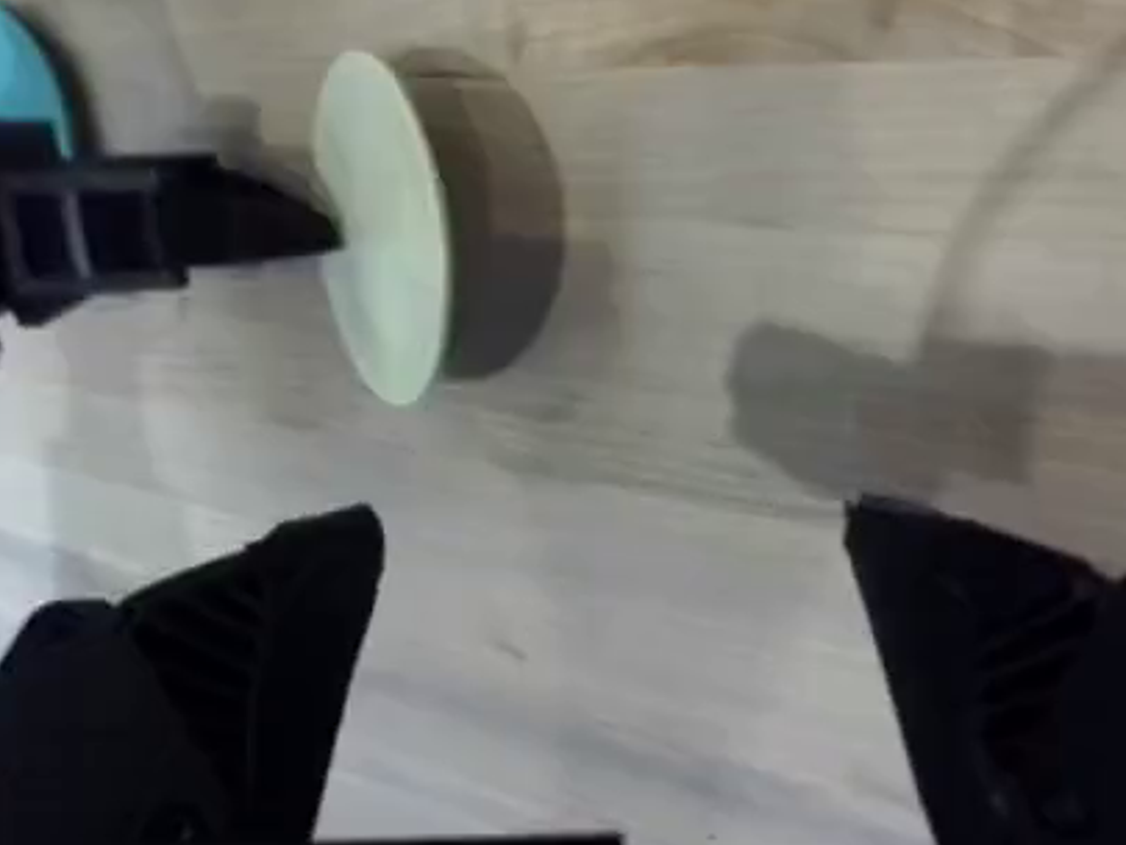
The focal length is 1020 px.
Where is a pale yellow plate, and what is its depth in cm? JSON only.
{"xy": [387, 273], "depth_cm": 34.5}
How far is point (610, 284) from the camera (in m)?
0.332
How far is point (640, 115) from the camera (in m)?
0.312
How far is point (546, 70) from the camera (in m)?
0.324
